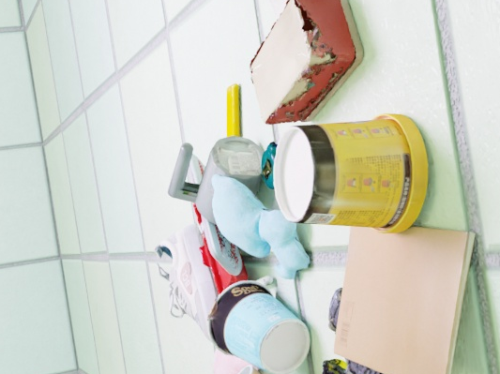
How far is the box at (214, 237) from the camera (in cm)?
129.7
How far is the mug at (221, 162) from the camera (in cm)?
119.3
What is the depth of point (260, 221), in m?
1.103
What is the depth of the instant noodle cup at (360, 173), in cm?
83.3
